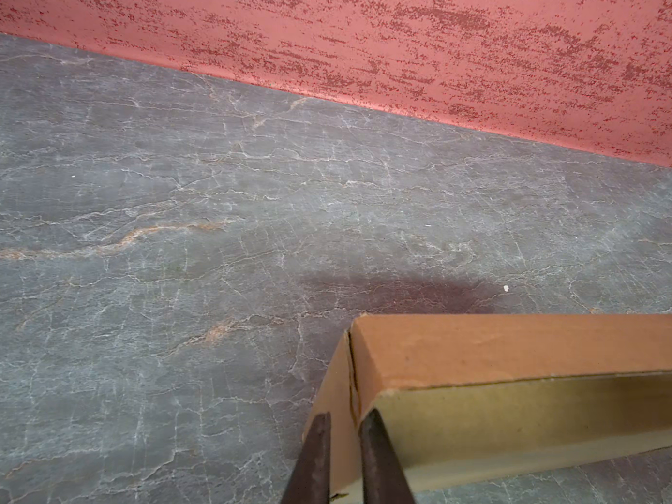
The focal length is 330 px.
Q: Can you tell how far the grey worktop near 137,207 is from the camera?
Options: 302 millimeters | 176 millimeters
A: 302 millimeters
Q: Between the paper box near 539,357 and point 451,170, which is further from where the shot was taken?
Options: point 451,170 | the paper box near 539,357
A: point 451,170
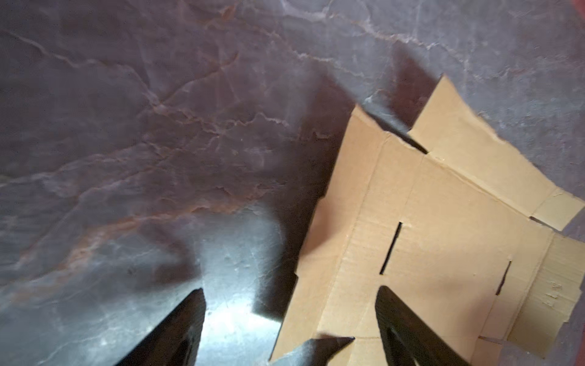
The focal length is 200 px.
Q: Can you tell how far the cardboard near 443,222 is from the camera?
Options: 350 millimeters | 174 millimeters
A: 174 millimeters
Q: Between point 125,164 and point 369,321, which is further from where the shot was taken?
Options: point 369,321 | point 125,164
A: point 369,321
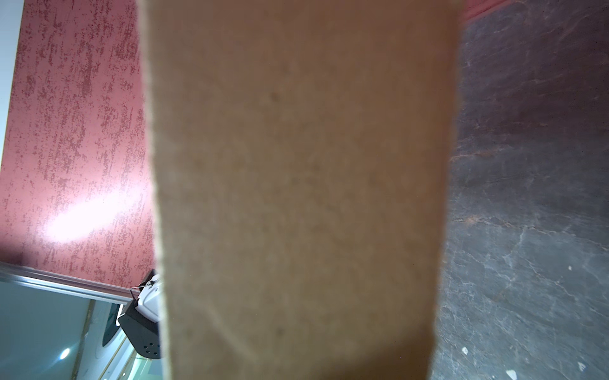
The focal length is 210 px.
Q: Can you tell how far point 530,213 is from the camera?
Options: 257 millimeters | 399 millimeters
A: 257 millimeters
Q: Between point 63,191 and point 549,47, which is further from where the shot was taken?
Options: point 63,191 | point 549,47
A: point 63,191
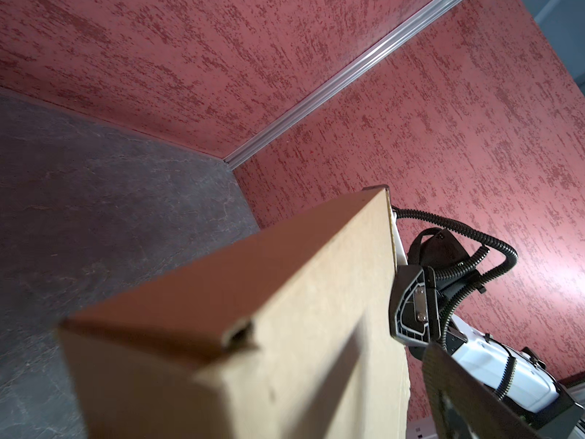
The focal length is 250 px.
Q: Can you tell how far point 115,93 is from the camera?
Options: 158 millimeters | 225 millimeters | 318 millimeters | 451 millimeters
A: 451 millimeters
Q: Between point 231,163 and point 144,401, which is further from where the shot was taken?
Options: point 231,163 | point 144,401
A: point 231,163
